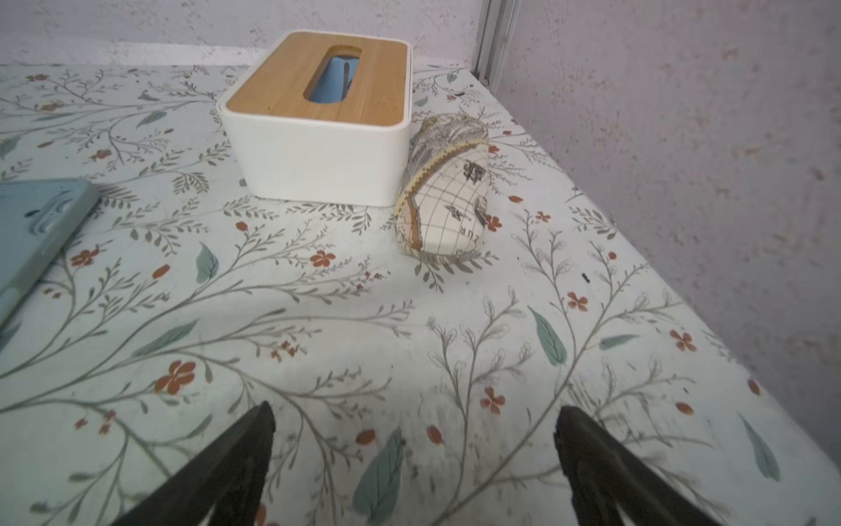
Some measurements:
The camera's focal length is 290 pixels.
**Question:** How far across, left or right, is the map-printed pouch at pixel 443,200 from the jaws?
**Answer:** right: 1.8 cm

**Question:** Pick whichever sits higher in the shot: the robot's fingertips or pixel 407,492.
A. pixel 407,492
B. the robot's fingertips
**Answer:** B

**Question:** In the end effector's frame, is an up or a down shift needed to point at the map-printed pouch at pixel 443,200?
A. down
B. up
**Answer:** B

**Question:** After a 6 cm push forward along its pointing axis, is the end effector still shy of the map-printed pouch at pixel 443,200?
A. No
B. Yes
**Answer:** B

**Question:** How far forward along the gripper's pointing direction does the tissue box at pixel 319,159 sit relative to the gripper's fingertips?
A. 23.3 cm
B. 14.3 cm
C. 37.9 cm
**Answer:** B

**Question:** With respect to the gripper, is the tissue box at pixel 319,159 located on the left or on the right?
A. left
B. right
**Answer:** A

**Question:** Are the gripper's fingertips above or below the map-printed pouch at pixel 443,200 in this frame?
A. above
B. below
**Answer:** B

